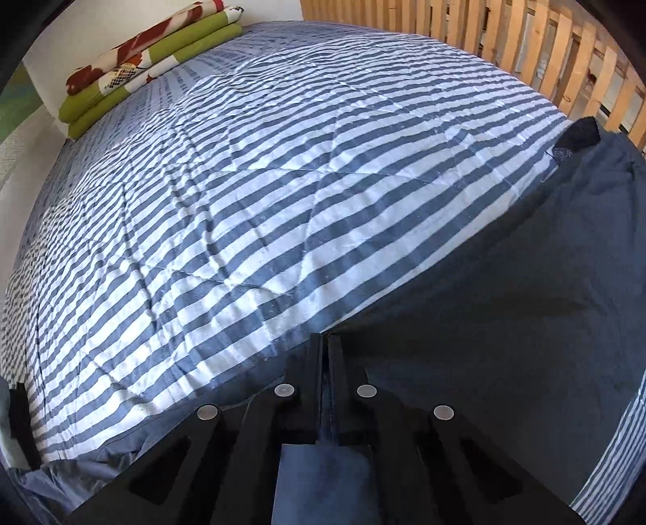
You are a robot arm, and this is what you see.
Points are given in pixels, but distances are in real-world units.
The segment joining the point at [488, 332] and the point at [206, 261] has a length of 0.209 m.
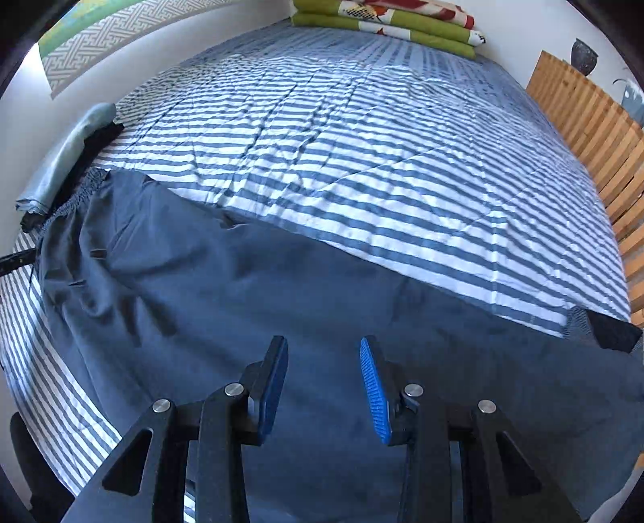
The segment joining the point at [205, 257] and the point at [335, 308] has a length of 0.120 m.
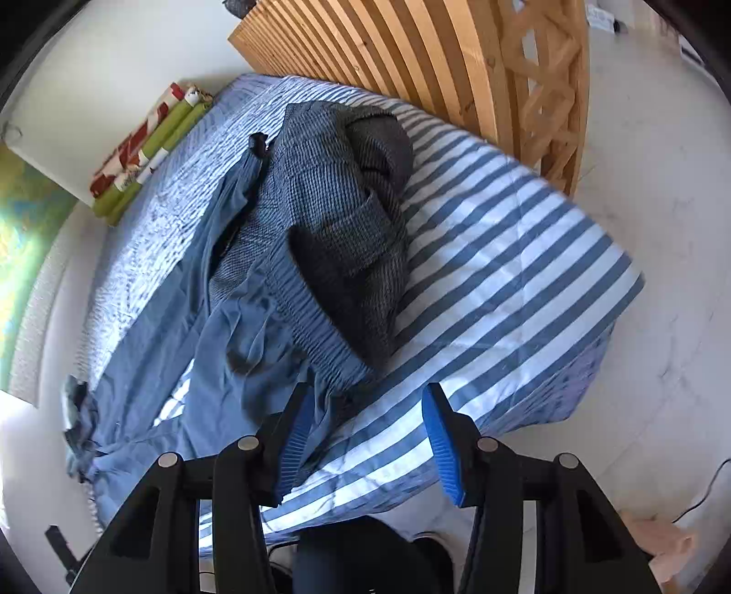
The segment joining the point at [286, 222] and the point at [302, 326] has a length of 0.101 m.
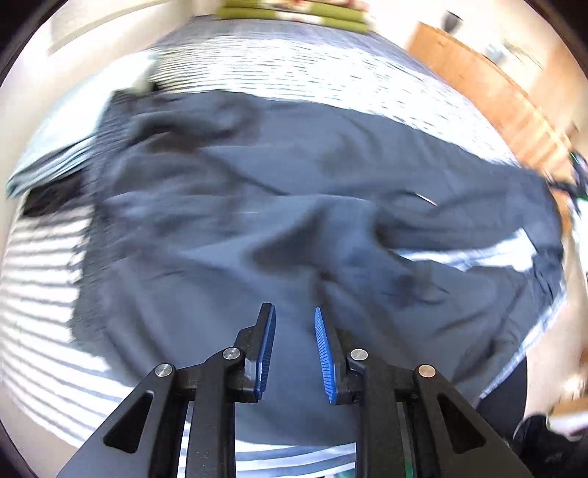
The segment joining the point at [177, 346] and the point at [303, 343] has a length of 0.094 m.
